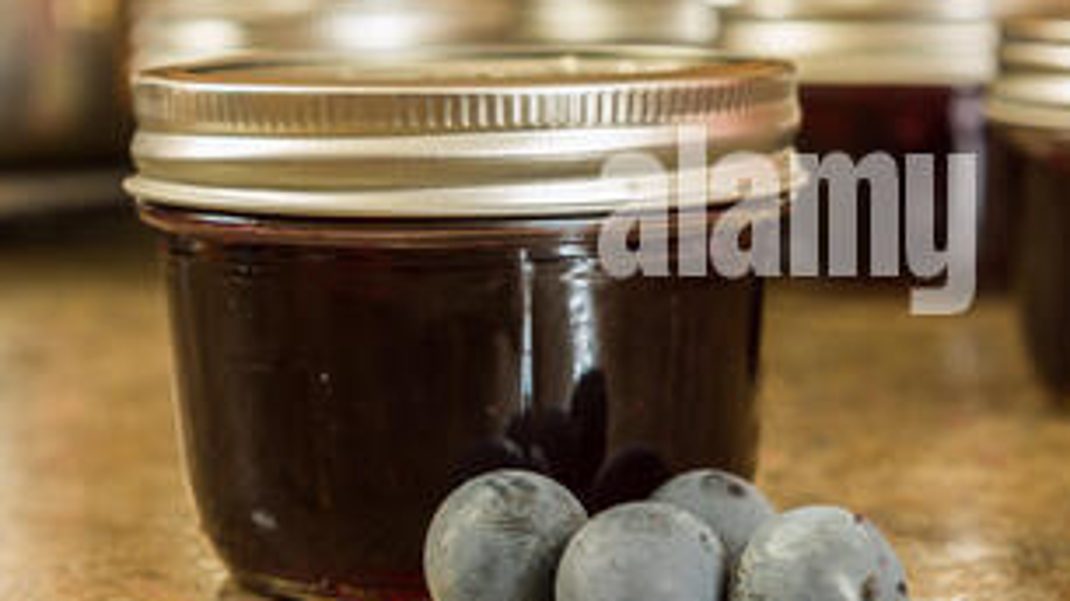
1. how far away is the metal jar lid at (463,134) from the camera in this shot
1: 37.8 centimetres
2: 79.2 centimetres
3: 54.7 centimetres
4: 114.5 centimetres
1
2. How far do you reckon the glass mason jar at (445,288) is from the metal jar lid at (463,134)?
1.7 centimetres
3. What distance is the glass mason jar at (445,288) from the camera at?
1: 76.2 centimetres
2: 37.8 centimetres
2
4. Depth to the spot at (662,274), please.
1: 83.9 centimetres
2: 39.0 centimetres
2
